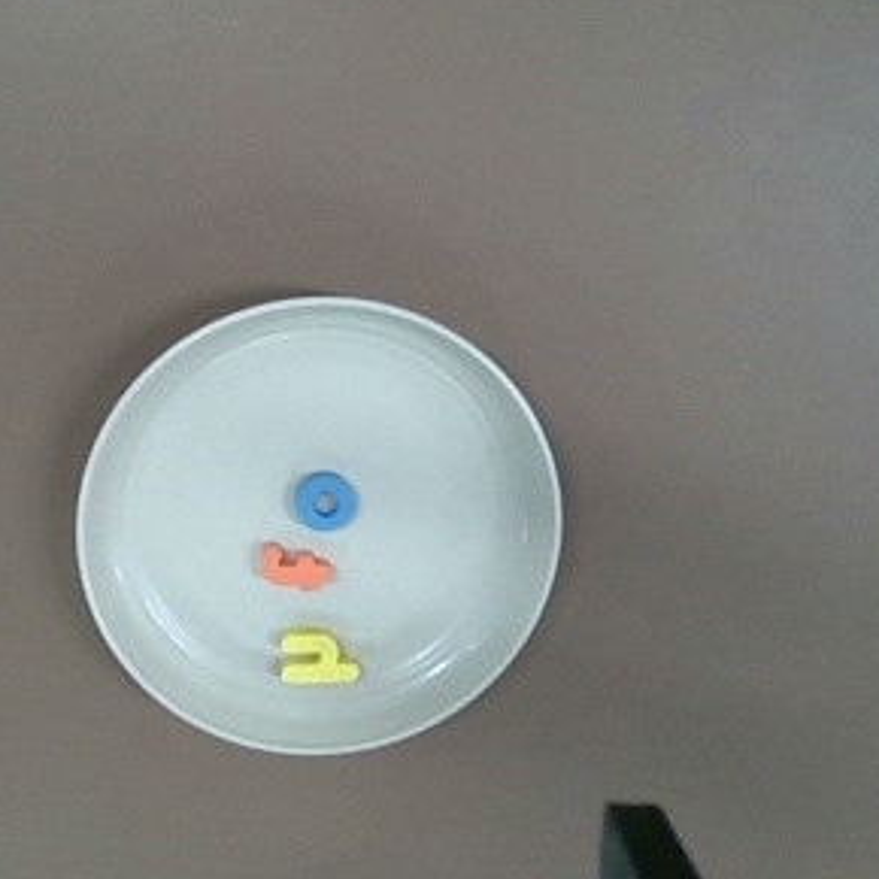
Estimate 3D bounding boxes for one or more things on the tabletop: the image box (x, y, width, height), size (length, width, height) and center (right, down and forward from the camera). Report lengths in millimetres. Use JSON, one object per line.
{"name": "white plate", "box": [76, 297, 485, 458], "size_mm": [193, 192, 18], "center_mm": [-51, 38, 493]}

